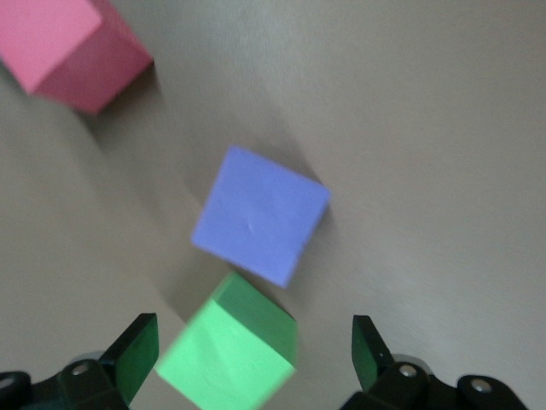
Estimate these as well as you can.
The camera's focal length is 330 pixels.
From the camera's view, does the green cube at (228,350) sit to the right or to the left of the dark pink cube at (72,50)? right
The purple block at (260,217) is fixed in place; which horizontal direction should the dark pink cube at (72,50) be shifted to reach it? right
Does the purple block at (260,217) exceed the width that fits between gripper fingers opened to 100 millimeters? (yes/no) no
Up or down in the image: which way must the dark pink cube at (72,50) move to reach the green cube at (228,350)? down
